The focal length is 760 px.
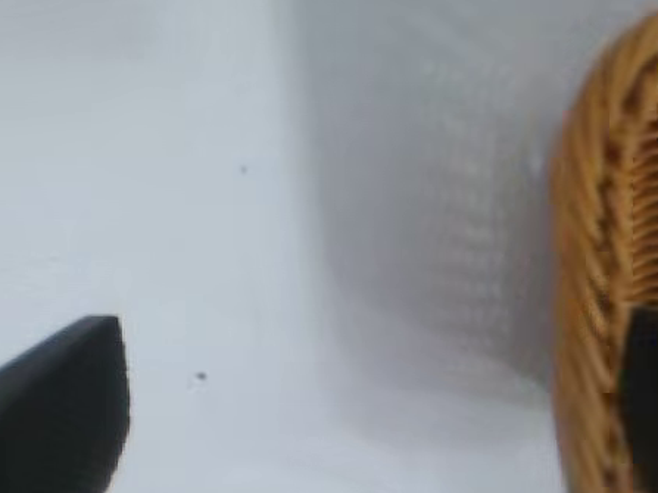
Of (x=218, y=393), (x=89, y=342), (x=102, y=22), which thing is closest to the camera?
(x=89, y=342)

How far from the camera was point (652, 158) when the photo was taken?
248mm

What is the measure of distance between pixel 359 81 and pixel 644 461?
0.168 m

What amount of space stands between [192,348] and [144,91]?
0.297 ft

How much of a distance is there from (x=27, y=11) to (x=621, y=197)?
187mm

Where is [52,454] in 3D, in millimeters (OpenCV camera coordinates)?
(-35, 27, 103)

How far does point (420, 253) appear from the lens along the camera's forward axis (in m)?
0.271

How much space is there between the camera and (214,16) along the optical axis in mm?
246

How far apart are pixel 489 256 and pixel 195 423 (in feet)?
0.401

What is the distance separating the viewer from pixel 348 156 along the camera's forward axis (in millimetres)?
260

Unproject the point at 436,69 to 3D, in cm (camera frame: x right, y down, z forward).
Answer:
(3.6, -6.0, 25.4)

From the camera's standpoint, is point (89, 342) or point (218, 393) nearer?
point (89, 342)

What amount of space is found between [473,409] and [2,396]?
22.0 cm

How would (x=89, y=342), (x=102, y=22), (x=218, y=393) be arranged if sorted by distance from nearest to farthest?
(x=89, y=342) < (x=102, y=22) < (x=218, y=393)

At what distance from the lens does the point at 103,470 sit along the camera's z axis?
11.9cm

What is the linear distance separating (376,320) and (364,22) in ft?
0.344

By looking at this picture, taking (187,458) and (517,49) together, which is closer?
(517,49)

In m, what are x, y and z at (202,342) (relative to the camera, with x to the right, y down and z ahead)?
(-0.044, 0.034, 0.276)

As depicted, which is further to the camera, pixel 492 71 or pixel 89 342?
pixel 492 71

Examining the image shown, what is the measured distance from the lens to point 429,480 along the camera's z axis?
296 millimetres

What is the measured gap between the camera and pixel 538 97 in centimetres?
25.8

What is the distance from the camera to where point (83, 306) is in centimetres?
27.0

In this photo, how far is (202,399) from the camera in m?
0.281
